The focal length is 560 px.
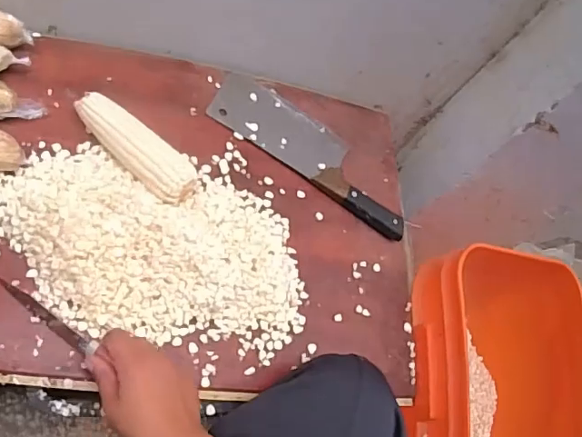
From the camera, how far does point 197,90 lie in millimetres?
661

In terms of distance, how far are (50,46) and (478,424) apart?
0.867 metres

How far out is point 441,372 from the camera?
0.644 m

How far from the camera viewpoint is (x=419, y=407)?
2.177 feet

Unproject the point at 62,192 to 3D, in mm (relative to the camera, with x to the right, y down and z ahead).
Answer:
(-225, -29, 521)

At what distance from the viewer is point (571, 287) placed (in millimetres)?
827

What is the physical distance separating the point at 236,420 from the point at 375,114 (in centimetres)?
48.0

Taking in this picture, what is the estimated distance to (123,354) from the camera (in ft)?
1.445

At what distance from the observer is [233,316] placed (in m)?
0.573

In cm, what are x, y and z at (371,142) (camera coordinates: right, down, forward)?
(11.6, -10.6, 77.5)

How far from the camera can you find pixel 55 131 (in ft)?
1.808

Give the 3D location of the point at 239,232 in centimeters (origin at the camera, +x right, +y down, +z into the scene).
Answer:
(-5.7, 1.6, 60.4)

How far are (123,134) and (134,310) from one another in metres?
0.179

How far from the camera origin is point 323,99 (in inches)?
29.93

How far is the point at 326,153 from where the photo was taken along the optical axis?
719 mm
